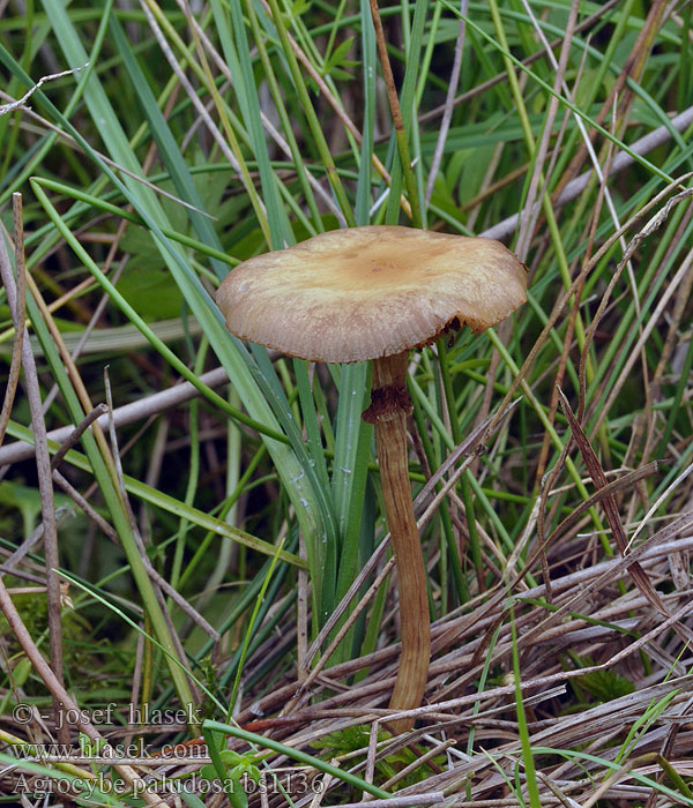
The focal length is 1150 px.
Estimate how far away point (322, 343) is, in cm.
10.1
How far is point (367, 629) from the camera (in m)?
0.134
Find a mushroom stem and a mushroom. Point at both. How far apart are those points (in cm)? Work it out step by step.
Mushroom stem: at (402, 531), depth ~ 12.0 cm
Mushroom: at (379, 329), depth ~ 10.1 cm
Offset across the image ~ 2.0 cm
Depth offset = 12.0 - 10.1 = 1.9 cm
Distance = sqrt(offset across the image**2 + depth offset**2) = sqrt(2.0**2 + 1.9**2) = 2.8 cm
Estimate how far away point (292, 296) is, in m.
0.106
